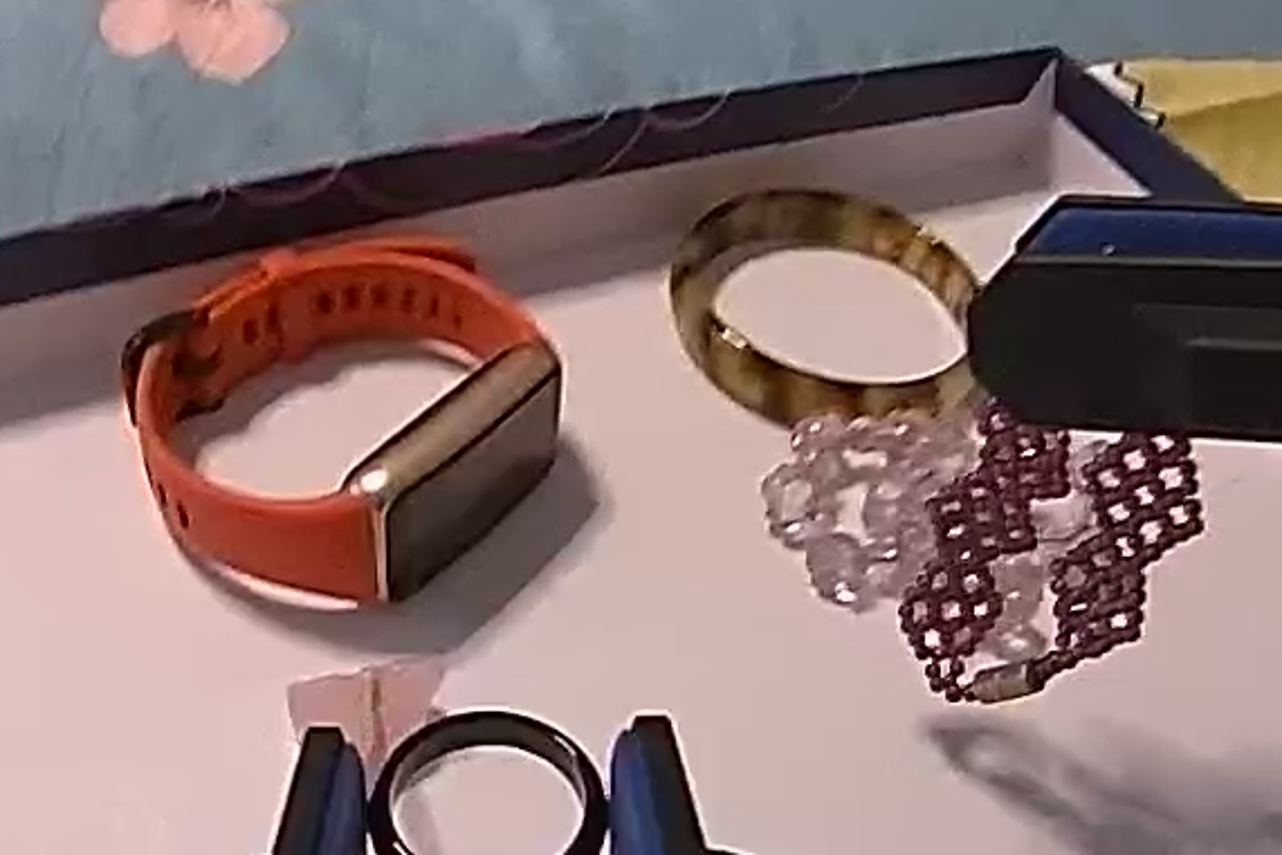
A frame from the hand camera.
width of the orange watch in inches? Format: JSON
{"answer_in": 2.6}

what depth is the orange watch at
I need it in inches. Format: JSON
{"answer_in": 7.6}

